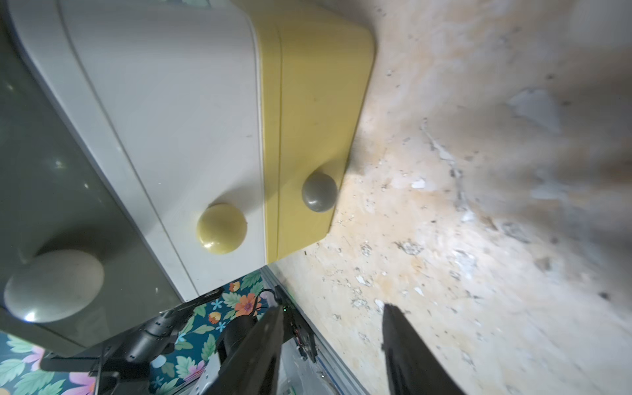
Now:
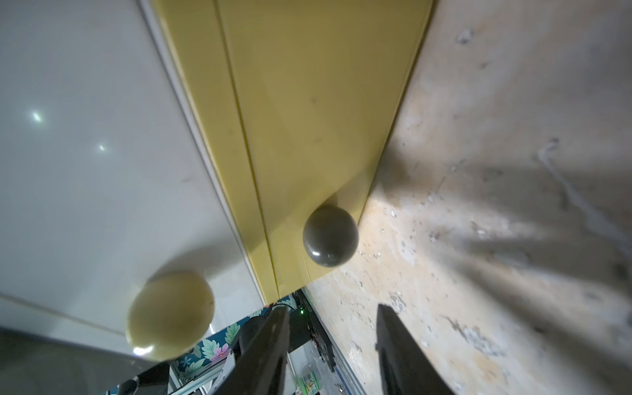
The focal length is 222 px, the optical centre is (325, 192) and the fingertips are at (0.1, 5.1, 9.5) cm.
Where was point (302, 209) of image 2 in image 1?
[302, 173]
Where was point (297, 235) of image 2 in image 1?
[297, 194]
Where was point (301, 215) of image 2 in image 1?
[301, 177]
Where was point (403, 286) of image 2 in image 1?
[369, 234]
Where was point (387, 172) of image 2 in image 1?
[356, 152]
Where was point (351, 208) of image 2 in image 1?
[333, 175]
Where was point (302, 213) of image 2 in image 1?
[302, 175]
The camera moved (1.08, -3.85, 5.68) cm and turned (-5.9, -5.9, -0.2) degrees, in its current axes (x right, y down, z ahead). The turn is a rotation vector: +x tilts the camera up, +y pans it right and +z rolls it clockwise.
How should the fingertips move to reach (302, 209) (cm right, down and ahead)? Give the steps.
In image 1: (302, 173)
Lens distortion: small
Corrected for the turn = (302, 173) rotated by (5.9, 5.9, 0.2) degrees = (325, 150)
Parallax in y = 150 − 209 = -59 px
Pixels from centre = 150 − 192 = -42 px
Depth = (focal length × move down − pixels from centre × move ahead) ÷ parallax = (222 × (-3.85) − (-42) × 5.68) ÷ (-59) = (-854.7 − (-238.56)) ÷ (-59) = -616.14 ÷ (-59) = 10.4 cm
Right of the camera = (x − centre x) × depth ÷ focal length = (302 − 325) × 10.4 ÷ 222 = -1.1 cm
Down from the camera = (y − centre y) × depth ÷ focal length = (209 − 192) × 10.4 ÷ 222 = 0.8 cm
From the fingertips = (right, down, depth) − fingertips = (-1.1, 0.8, 10.4) − (0.1, 5.1, 9.5) = (-1.2, -4.3, 0.9) cm
Between the fingers? no
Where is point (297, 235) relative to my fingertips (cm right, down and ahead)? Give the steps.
In image 1: (297, 194)
Lens distortion: small
Corrected for the turn = (297, 194) rotated by (5.9, 5.9, 0.2) degrees = (320, 171)
Parallax in y = 171 − 235 = -64 px
Pixels from centre = 171 − 192 = -21 px
Depth = (focal length × move down − pixels from centre × move ahead) ÷ parallax = (222 × (-3.85) − (-21) × 5.68) ÷ (-64) = (-854.7 − (-119.28)) ÷ (-64) = -735.42 ÷ (-64) = 11.5 cm
Right of the camera ≈ -1.5 cm
Down from the camera ≈ 2.0 cm
From the fingertips = (right, down, depth) − fingertips = (-1.5, 2.0, 11.5) − (0.1, 5.1, 9.5) = (-1.6, -3.1, 2.0) cm
Between the fingers? no
